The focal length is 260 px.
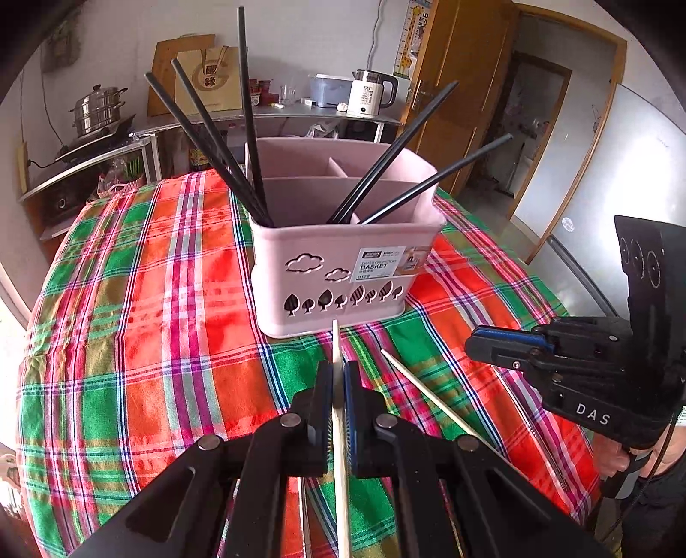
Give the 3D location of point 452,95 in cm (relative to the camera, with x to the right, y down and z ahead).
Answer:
(62.2, -113.2, 102.7)

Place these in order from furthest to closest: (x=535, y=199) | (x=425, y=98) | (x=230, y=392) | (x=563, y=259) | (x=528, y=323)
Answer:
(x=535, y=199), (x=425, y=98), (x=563, y=259), (x=528, y=323), (x=230, y=392)

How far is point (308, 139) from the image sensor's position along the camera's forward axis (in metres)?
0.193

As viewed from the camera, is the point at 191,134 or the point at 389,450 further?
the point at 191,134

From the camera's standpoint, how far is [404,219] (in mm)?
228

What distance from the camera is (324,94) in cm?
102.4

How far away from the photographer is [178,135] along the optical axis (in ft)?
2.976

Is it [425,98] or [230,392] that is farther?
[425,98]

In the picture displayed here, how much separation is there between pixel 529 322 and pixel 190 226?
0.480 m

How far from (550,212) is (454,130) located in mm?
1633

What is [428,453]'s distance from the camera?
0.209 ft

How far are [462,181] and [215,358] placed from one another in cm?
201.7

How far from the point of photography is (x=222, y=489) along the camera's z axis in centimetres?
5.5

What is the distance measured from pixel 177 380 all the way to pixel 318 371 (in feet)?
0.463

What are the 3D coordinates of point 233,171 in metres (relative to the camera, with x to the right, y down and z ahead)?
(-0.064, -0.078, 0.136)

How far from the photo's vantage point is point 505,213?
8.261ft

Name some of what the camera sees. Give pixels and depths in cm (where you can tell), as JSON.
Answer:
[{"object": "steamer pot", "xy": [99, 110]}, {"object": "white kettle", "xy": [369, 92], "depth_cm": 89.0}, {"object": "loose pale chopstick", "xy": [429, 395], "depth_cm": 20.7}, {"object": "wooden door", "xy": [463, 86]}, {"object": "pale wooden chopstick", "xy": [341, 451]}, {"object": "paper bag", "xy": [210, 77]}]

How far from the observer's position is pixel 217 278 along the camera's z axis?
25.1cm
